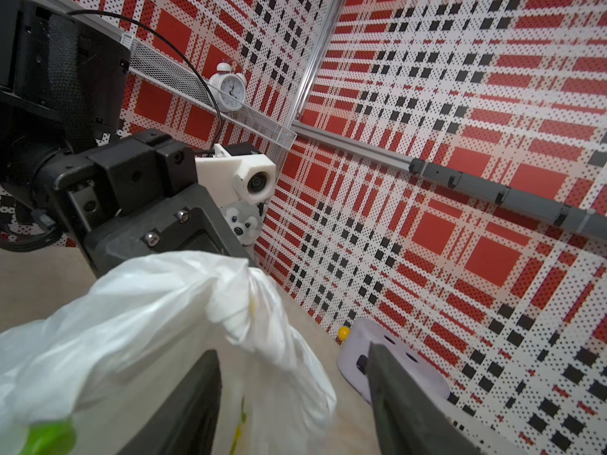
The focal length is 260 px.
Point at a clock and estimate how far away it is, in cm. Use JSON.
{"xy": [229, 82], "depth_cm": 60.0}
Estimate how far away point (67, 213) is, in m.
0.129
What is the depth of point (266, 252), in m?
0.923
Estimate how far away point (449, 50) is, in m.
0.583
